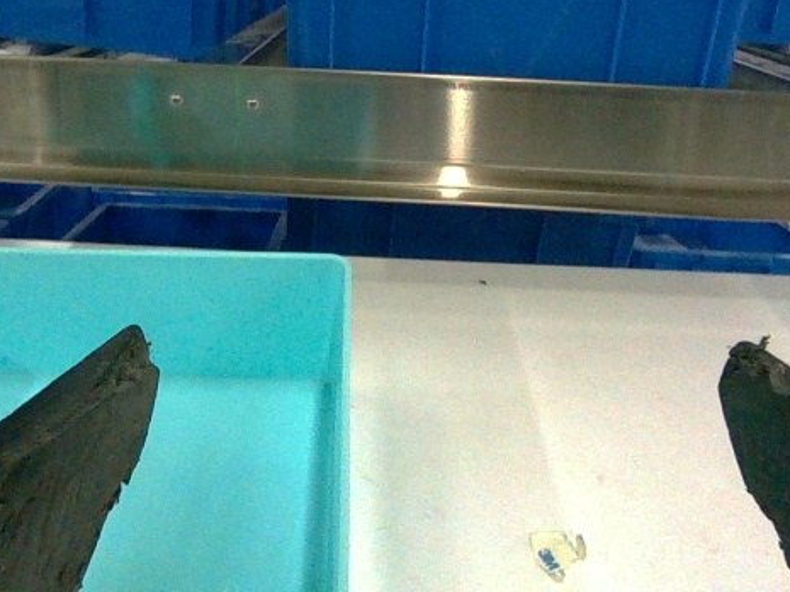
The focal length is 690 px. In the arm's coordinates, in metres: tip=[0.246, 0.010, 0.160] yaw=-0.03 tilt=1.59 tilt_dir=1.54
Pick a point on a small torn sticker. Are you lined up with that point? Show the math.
Small torn sticker: at (556, 548)
Spot straight below the gripper: below the picture
Offset right in the picture ~ 0.095 m
Offset up in the picture ~ 0.152 m
Picture right, in the arm's axes = (cos(yaw), sin(yaw)) = (cos(-0.03), sin(-0.03)) = (1.000, -0.030)
Picture up, in the arm's axes = (-sin(yaw), cos(yaw)) = (0.030, 1.000)
Move = offset right * picture right + offset up * picture up = 0.095 * (1.000, -0.030) + 0.152 * (0.030, 1.000) = (0.100, 0.149) m
Goal = tip + move = (0.246, 0.010) + (0.100, 0.149) = (0.346, 0.159) m
Length of the move = sqrt(0.100**2 + 0.149**2) = 0.179 m
Lined up (within 0.02 m)? 0.179 >= 0.02, so no
